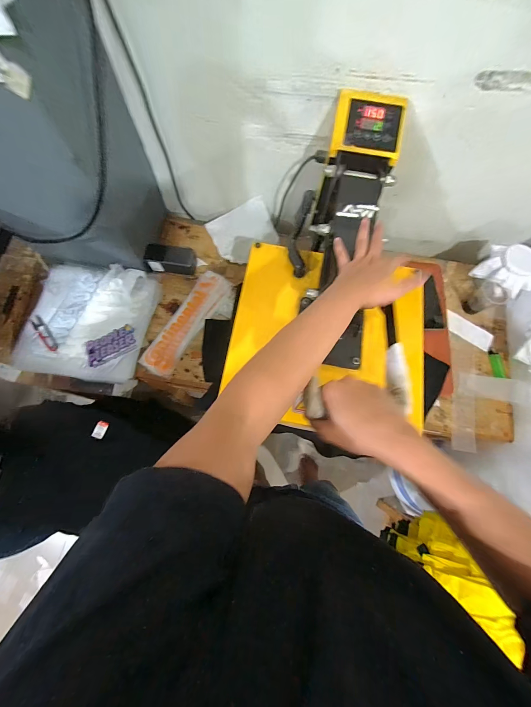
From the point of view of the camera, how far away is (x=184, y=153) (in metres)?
0.705

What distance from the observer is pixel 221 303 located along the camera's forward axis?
2.584 ft

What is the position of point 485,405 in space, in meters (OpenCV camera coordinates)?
(0.563, 0.136, 0.738)

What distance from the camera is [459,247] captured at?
1142 millimetres

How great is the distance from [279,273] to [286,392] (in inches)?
14.78

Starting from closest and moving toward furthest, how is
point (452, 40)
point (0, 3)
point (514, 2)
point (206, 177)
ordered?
1. point (0, 3)
2. point (514, 2)
3. point (452, 40)
4. point (206, 177)

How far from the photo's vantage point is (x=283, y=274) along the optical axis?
0.617 m

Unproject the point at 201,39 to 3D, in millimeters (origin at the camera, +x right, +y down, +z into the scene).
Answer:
(-127, -607, 570)

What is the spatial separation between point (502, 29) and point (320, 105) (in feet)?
0.928

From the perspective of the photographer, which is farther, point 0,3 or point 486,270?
point 486,270

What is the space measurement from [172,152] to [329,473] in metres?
1.436

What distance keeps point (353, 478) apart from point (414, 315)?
3.504ft

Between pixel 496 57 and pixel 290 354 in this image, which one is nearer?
pixel 290 354

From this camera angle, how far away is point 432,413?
2.369 ft

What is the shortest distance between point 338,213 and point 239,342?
0.973ft

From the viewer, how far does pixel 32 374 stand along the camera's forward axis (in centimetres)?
70.5

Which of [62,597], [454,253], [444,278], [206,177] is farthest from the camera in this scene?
[454,253]

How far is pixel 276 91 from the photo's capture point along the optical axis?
57.1 centimetres

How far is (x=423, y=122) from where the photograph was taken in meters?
0.600

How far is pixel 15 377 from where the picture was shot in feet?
2.348

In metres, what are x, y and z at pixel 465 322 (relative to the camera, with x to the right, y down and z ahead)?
(0.548, -0.084, 0.800)

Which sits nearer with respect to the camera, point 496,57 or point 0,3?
point 0,3

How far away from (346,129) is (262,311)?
36.9cm
